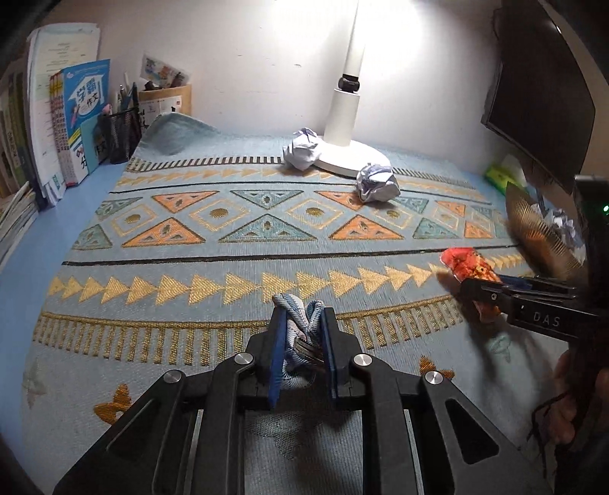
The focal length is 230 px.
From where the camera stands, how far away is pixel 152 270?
0.526 ft

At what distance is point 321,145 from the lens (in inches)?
14.12

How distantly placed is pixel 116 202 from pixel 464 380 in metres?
0.40

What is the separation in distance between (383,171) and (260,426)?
0.28 m

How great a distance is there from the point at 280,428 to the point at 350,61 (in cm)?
44.5

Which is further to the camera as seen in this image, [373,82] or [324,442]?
[373,82]

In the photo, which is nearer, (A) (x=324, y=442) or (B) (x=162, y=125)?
(A) (x=324, y=442)

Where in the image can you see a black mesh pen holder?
[122,133]

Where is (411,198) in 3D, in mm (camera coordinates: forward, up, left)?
(307, 80, -159)

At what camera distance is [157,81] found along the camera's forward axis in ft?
0.83

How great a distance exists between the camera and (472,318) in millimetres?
166

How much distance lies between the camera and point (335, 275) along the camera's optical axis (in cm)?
18.4

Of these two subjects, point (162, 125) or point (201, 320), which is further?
point (162, 125)

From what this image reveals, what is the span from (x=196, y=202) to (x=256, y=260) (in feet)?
0.36

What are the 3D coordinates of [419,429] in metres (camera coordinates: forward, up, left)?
(0.053, -0.057, -0.038)

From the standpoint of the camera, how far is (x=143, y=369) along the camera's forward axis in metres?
0.11

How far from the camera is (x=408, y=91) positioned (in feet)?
1.21

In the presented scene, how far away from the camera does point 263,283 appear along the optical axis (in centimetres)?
17.0
